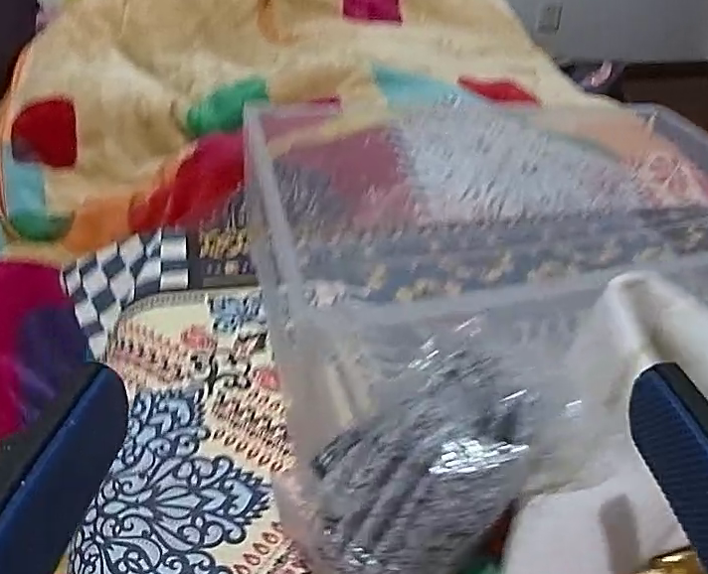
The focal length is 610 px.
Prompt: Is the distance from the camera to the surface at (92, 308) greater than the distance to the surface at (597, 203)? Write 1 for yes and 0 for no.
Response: 0

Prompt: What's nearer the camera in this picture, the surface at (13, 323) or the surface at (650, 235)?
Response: The surface at (650, 235).

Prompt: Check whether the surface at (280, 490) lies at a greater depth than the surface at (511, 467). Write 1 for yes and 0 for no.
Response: 1

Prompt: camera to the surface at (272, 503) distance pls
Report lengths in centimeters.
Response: 19.9 centimeters.

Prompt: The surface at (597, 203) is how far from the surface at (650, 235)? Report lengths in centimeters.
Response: 4.9 centimeters.

